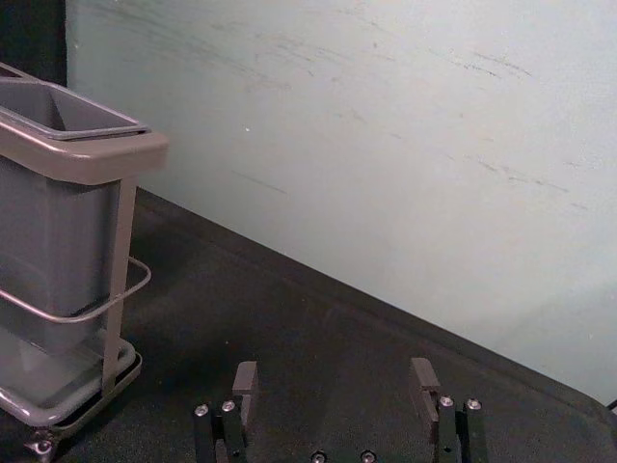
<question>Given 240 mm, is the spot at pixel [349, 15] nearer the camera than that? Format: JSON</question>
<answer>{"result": false}</answer>
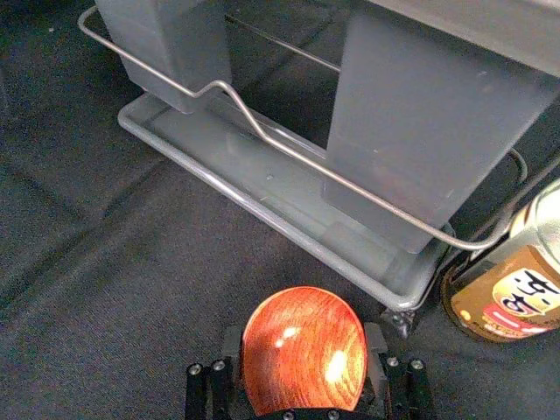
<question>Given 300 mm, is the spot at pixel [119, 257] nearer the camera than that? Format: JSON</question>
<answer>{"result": true}</answer>
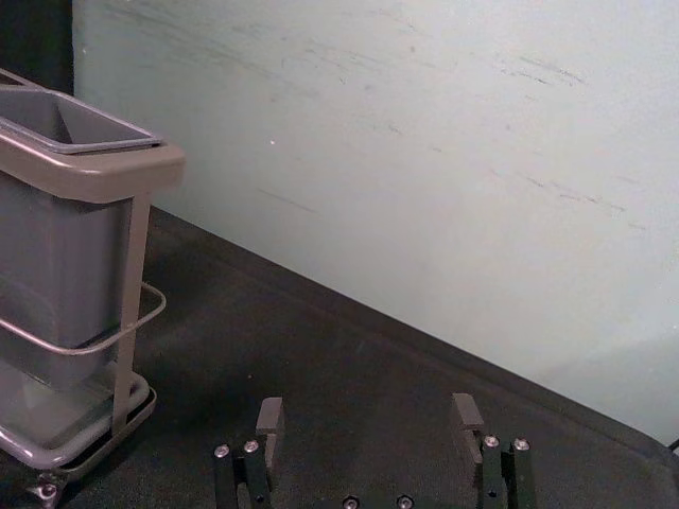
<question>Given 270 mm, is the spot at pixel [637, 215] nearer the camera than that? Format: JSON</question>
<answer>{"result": false}</answer>
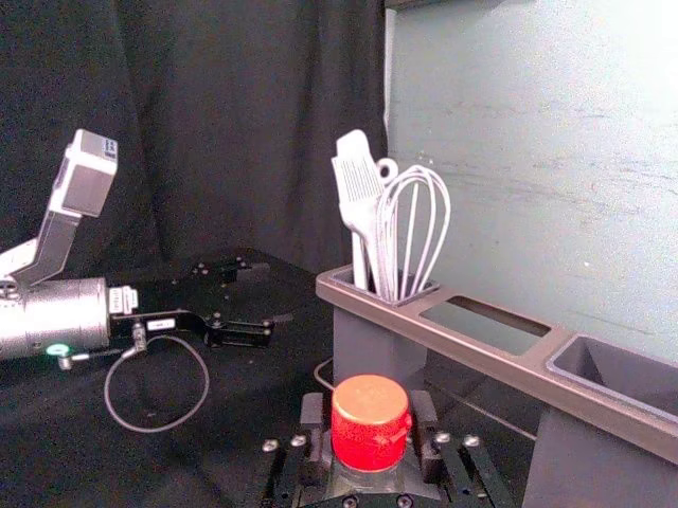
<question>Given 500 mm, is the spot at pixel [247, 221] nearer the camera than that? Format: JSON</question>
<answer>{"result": false}</answer>
